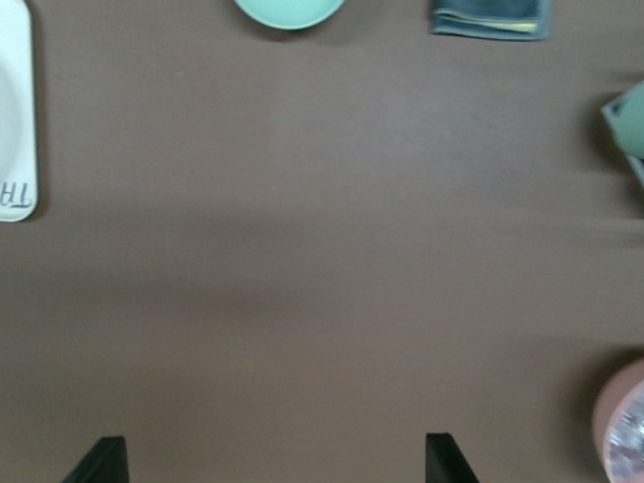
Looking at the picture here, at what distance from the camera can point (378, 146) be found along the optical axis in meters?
0.590

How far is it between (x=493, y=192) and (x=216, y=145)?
12.93 inches

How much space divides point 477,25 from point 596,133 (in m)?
0.183

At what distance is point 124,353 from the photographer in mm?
637

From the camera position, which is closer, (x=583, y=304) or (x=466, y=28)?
(x=466, y=28)

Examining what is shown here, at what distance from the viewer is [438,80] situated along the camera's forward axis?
57.8 cm

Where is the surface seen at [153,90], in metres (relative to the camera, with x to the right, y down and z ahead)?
(-0.196, -0.176, 0.589)

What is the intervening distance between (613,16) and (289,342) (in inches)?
20.55

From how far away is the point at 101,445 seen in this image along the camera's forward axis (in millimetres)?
137

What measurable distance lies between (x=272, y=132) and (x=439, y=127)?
192 mm

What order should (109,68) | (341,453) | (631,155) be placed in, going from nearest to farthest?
(631,155), (109,68), (341,453)

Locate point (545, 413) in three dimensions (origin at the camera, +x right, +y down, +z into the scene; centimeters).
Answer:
(28.2, 21.7, 63.4)

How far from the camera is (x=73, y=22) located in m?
0.580

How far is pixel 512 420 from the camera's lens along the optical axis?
636 mm

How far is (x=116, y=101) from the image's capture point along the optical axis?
0.592 meters

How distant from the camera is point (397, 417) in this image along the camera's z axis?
0.640 metres

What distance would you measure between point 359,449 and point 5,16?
677 mm

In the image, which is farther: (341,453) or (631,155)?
(341,453)

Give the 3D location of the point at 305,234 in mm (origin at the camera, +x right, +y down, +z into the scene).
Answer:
(-21, -8, 608)

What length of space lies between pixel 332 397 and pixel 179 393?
19.8 cm

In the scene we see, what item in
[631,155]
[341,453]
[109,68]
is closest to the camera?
[631,155]

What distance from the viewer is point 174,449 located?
656mm

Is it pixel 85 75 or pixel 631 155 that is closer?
pixel 631 155
